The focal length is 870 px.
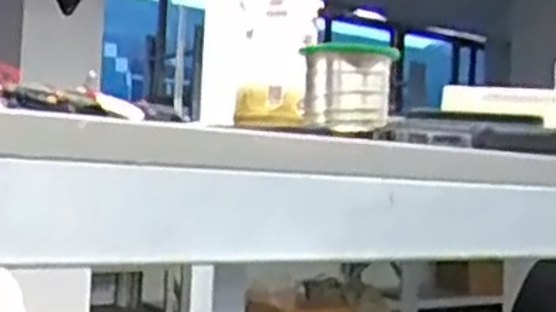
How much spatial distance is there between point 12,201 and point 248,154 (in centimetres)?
11.3

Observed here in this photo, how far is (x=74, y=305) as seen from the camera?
2.698m

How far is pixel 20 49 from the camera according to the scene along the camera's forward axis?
2.670 metres

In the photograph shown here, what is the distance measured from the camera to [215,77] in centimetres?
83.7

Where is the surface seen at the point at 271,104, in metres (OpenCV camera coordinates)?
(-0.005, -0.040, 0.680)

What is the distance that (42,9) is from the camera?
2640mm

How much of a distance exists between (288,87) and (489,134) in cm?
18.6

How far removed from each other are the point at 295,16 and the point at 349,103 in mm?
127

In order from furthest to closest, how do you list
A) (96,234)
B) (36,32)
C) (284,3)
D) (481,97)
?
(36,32)
(481,97)
(284,3)
(96,234)

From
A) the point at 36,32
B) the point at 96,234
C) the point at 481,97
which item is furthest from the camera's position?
the point at 36,32

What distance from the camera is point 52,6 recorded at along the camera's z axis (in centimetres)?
263.0

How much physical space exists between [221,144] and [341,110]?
0.724 ft

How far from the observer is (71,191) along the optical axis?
1.026 ft

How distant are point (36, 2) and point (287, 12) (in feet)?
6.970

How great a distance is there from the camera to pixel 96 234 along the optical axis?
31.8 cm

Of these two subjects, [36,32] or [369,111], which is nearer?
[369,111]

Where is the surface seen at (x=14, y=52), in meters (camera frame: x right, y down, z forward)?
(-0.835, -0.330, 2.705)

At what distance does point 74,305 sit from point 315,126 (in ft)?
7.433

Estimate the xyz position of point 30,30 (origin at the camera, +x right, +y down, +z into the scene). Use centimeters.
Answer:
(-76.9, -39.0, 265.0)

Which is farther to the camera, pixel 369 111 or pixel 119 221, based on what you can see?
pixel 369 111

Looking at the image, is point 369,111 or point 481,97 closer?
point 369,111

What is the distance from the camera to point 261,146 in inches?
15.03

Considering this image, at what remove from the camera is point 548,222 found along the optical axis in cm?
53.3
